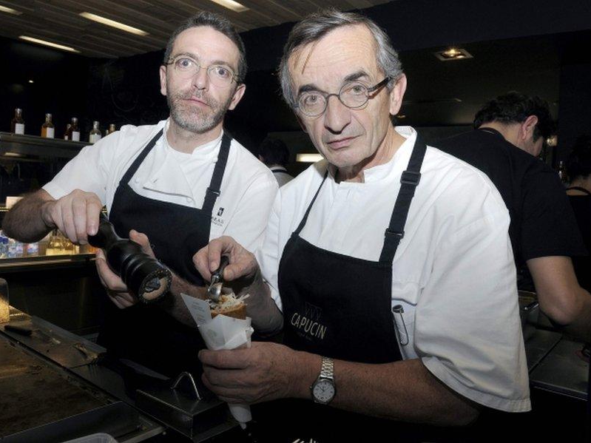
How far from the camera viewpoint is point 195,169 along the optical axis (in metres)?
2.04

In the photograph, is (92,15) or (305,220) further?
(92,15)

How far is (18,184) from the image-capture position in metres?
4.15

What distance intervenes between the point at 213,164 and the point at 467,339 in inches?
48.4

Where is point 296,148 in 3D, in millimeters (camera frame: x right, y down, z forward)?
(27, -1454, 10149)

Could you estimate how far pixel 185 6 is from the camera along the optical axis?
15.0 feet

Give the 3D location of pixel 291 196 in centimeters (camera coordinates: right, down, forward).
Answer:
(-1, -8, 171)

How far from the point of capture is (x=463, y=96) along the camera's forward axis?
6.29 m

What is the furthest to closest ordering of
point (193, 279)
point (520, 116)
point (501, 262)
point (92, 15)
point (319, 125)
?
1. point (92, 15)
2. point (520, 116)
3. point (193, 279)
4. point (319, 125)
5. point (501, 262)

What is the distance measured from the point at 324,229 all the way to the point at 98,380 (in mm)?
753

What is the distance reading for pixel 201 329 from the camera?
1.14 m

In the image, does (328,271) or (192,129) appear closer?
(328,271)

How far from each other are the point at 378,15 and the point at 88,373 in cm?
415

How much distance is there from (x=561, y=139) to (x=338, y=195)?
3.83m

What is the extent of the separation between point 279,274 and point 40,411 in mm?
745

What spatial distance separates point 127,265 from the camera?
3.68 ft

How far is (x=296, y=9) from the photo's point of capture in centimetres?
466

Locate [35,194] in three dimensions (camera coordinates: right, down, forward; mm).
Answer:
(-1033, -106, 1995)

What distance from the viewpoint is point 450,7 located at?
4263mm

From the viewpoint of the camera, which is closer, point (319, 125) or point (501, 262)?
point (501, 262)

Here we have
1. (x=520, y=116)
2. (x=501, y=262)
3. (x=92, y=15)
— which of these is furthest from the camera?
(x=92, y=15)

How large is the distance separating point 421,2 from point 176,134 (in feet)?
10.4

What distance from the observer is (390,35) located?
4.52 m
